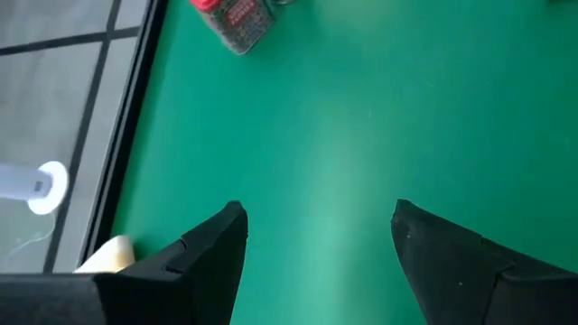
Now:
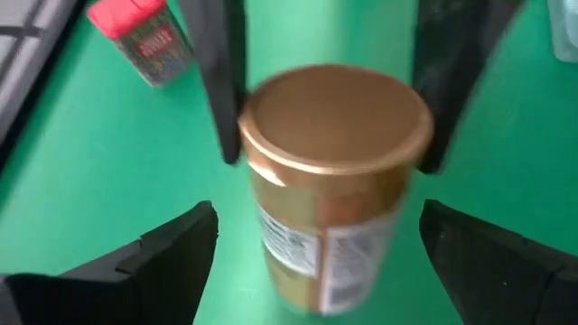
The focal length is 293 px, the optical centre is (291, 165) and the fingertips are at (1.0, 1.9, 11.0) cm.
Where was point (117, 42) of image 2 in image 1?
[209, 13]
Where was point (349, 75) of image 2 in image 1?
out of view
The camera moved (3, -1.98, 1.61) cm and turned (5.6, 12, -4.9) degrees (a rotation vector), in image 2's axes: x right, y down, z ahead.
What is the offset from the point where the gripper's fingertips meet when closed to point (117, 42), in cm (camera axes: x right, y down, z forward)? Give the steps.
In image 1: (209, 13)
Lens distortion: small
Without the rotation = (209, 13) rotated by (-5.6, -12, 4.9) degrees = (157, 28)
Disparity in x = 157 - 117 = 40 px
Pixels from centre = 157 - 291 = -134 px
Depth = (focal length * move right - pixels from centre * move ahead) / disparity = (293 * 3 - (-134) * 1.61) / 40 = (879 - (-215.74)) / 40 = 1094.74 / 40 = 27.4 cm
Right of the camera: about -16.4 cm
Down from the camera: about -11.6 cm
Offset = (right, down, depth) - fingertips = (-16.4, -11.6, 27.4) - (1.0, 1.9, 11.0) = (-17.4, -13.5, 16.4) cm
Would closing now pinch that exact spot? no
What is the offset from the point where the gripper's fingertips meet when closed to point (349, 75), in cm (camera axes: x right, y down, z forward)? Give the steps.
In image 1: out of view, so can't triangulate
Depth by eye: about 10.3 cm
Right of the camera = (x - centre x) * depth / focal length = (349 - 291) * 10.3 / 293 = 2.0 cm
Down from the camera = (y - centre y) * depth / focal length = (75 - 165) * 10.3 / 293 = -3.2 cm
Offset = (right, down, depth) - fingertips = (2.0, -3.2, 10.3) - (1.0, 1.9, 11.0) = (1.0, -5.1, -0.7) cm
Would closing now pinch that exact spot? no
